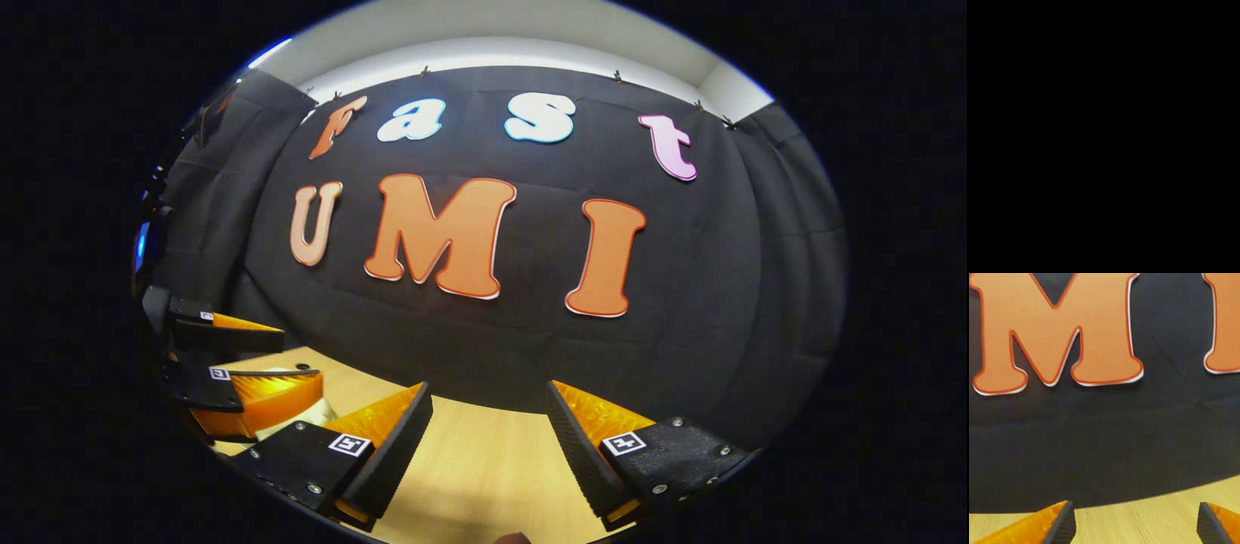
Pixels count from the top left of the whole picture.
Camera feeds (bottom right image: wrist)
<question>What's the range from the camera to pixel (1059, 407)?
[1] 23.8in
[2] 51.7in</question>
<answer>1</answer>
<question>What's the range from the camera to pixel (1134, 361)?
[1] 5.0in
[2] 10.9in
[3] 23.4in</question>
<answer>3</answer>
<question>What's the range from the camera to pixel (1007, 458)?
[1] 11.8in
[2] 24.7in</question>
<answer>2</answer>
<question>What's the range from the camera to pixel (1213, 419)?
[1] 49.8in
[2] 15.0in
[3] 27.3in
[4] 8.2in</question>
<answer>3</answer>
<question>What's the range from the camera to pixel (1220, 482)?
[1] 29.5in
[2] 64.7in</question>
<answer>1</answer>
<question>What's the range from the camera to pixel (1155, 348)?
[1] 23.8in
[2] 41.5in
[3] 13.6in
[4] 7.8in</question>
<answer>1</answer>
